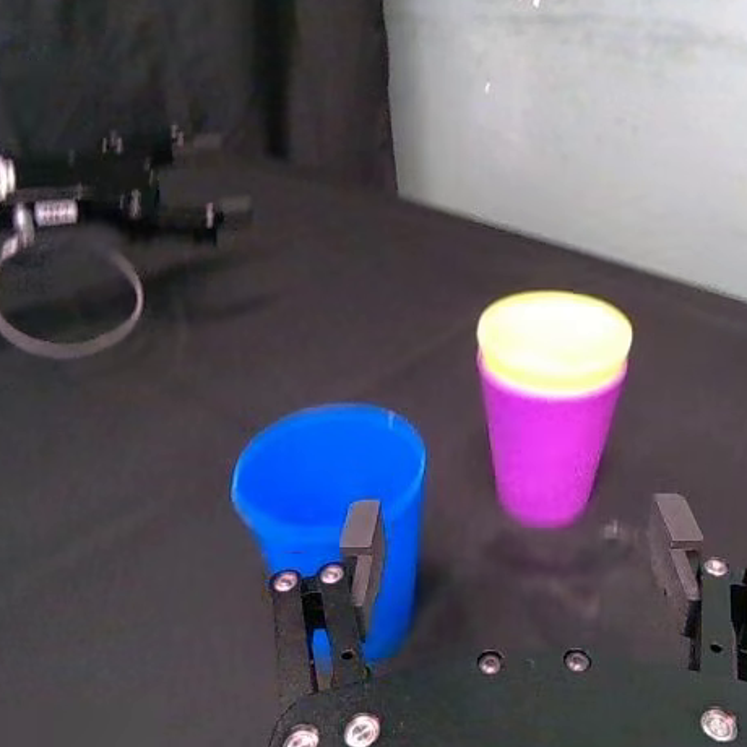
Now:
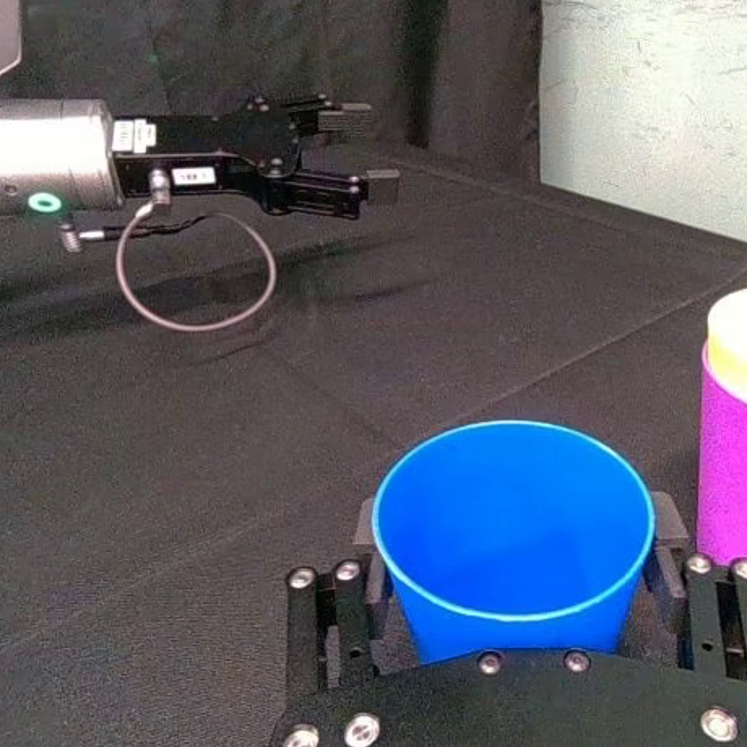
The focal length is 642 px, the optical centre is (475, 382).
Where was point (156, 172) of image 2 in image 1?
[18, 209]
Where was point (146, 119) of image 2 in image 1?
[3, 155]
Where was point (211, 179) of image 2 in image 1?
[73, 214]
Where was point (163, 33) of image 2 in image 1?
[1, 52]
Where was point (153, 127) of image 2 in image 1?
[10, 164]
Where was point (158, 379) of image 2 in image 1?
[38, 398]
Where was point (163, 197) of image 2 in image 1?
[27, 236]
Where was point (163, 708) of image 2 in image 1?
[78, 655]
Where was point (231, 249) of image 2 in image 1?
[98, 271]
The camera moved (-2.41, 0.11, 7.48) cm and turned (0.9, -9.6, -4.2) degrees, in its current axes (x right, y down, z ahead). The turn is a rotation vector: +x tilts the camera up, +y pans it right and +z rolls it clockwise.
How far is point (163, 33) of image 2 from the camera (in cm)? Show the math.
Same point in image 1: (1, 52)
Lens distortion: small
Without the rotation = (1, 52) rotated by (-0.9, 9.6, 4.2) degrees = (174, 69)
Disparity in y = 69 - 33 = 36 px
Pixels from centre = 69 - 382 = -313 px
Depth = (focal length * move down - pixels from centre * move ahead) / disparity = (642 * 0.11 - (-313) * 7.48) / 36 = (70.62 - (-2341.24)) / 36 = 2411.86 / 36 = 67.0 cm
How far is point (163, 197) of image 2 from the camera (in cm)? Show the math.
Same point in image 1: (27, 236)
Lens distortion: small
Without the rotation = (27, 236) rotated by (-0.9, 9.6, 4.2) degrees = (183, 234)
Disparity in y = 234 - 197 = 37 px
Pixels from centre = 234 - 382 = -148 px
Depth = (focal length * move down - pixels from centre * move ahead) / disparity = (642 * 0.11 - (-148) * 7.48) / 37 = (70.62 - (-1107.04)) / 37 = 1177.66 / 37 = 31.8 cm
